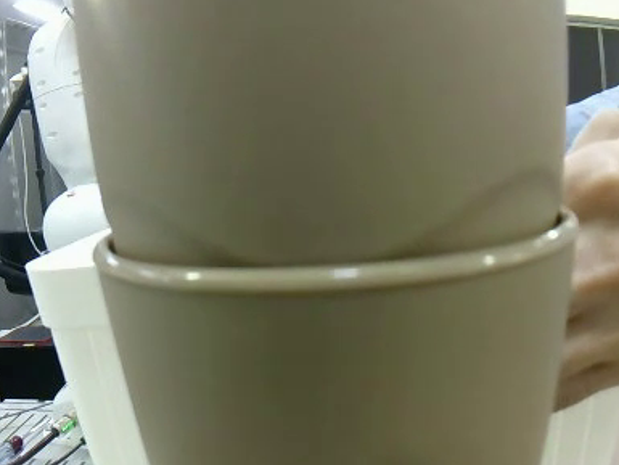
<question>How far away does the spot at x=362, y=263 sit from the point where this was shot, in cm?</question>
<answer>Maybe 6 cm.</answer>
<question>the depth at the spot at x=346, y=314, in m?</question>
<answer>Roughly 0.06 m from the viewpoint.</answer>
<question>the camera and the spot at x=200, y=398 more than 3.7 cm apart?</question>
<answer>yep</answer>
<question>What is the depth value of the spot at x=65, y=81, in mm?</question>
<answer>Roughly 729 mm.</answer>
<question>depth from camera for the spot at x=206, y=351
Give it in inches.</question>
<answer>It's roughly 3 in from the lens.</answer>
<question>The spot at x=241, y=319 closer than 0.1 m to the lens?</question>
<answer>yep</answer>
